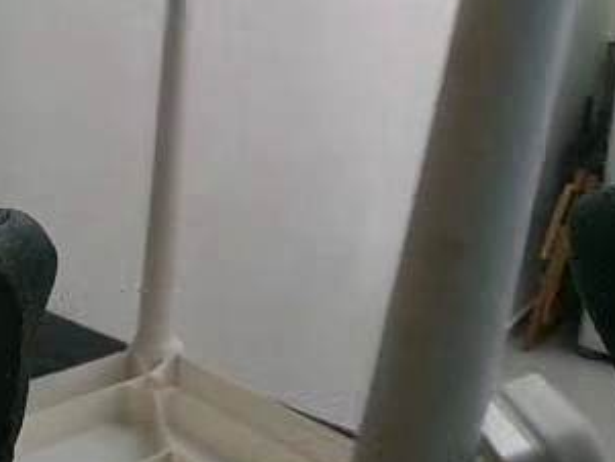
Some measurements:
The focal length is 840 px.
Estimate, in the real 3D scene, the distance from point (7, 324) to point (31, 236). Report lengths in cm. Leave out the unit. 1.4
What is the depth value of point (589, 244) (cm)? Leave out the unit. 10.2
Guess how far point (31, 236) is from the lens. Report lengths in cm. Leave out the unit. 9.5
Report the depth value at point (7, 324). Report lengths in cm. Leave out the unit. 8.4
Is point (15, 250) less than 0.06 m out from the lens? No
